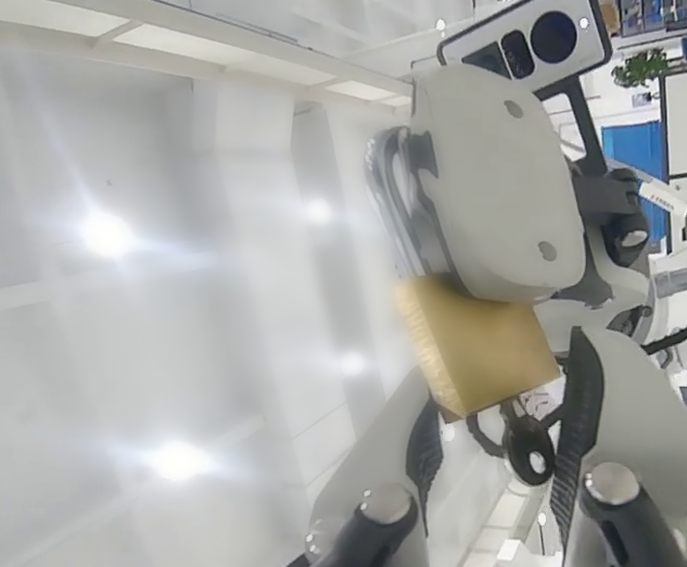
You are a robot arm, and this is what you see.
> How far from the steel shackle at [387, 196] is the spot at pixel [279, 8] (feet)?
14.7ft
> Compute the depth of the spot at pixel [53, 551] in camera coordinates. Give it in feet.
9.9ft
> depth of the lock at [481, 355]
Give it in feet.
0.4ft
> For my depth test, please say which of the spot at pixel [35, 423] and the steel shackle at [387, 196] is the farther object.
the spot at pixel [35, 423]
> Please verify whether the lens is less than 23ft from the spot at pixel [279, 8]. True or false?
true
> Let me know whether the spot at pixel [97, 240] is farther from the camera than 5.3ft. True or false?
true
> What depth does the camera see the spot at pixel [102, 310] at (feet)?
11.2ft
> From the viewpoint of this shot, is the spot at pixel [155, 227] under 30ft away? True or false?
true
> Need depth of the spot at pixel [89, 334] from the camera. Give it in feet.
11.0ft
